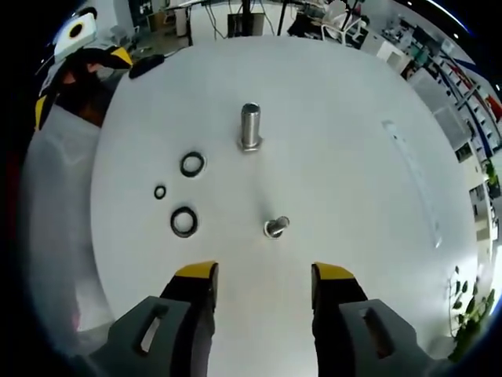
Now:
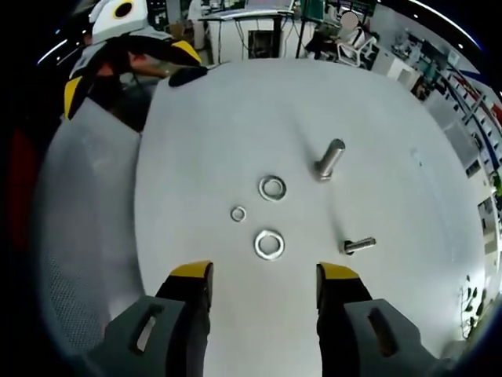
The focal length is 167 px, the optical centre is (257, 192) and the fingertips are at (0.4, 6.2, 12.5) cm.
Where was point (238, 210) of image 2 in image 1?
[161, 189]
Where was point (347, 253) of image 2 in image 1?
[272, 235]
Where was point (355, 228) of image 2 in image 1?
[284, 206]
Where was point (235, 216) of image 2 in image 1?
[158, 194]
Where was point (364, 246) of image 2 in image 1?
[281, 226]
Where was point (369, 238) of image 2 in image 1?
[281, 217]
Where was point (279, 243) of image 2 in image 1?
[194, 220]
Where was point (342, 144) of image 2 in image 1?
[254, 107]
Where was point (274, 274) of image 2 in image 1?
[190, 252]
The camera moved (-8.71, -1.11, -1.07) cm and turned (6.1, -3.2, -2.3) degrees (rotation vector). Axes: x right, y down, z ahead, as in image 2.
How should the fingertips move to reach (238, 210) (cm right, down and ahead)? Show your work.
In image 1: (161, 189)
Lens distortion: too large to triangulate
Depth by eye ≈ 20.0 cm
Right of the camera = (x - centre x) * depth / focal length = (238 - 257) * 20.0 / 167 = -2.3 cm
Down from the camera = (y - centre y) * depth / focal length = (210 - 192) * 20.0 / 167 = 2.2 cm
From the fingertips = (right, down, depth) - fingertips = (-2.3, 2.2, 20.0) - (0.4, 6.2, 12.5) = (-2.7, -4.0, 7.5) cm
Between the fingers? no
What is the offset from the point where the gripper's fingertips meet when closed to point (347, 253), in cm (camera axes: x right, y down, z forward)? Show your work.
In image 1: (272, 235)
Lens distortion: too large to triangulate
Depth by eye ≈ 17.2 cm
Right of the camera ≈ 10.8 cm
Down from the camera ≈ 7.4 cm
From the fingertips = (right, down, depth) - fingertips = (10.8, 7.4, 17.2) - (0.4, 6.2, 12.5) = (10.4, 1.2, 4.7) cm
Between the fingers? no
